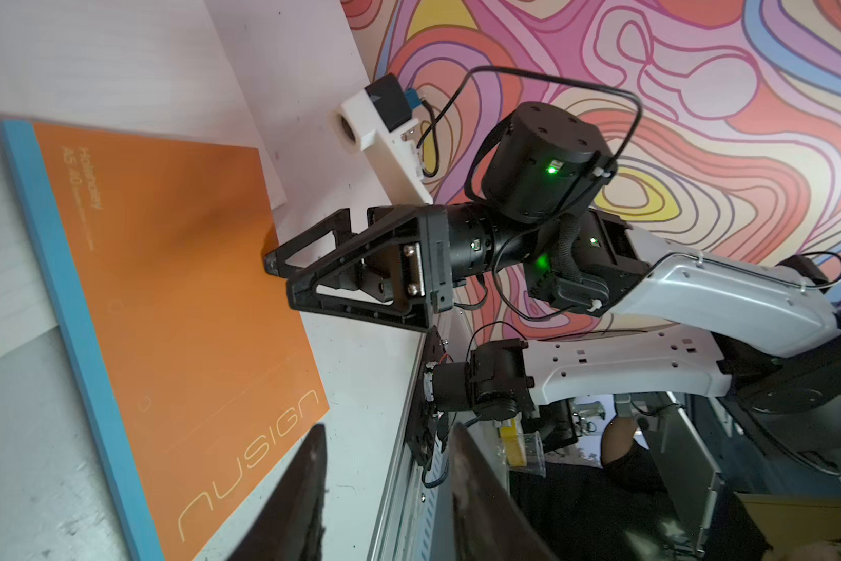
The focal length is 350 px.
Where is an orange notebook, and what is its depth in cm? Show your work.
Location: (149, 215)
Edges: (126, 135), (237, 505)
Size in pixels = sqrt((237 - 126)^2 + (505 - 135)^2) = 386 px
Actual size ≈ 21.5 cm
Distance = focal length * actual size / size in pixels = 350 * 21.5 / 386 = 19.5 cm
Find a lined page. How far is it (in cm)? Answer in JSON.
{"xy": [73, 33], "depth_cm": 18.0}
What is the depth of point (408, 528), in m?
0.387
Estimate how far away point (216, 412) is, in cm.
21.1
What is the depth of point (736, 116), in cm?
51.3
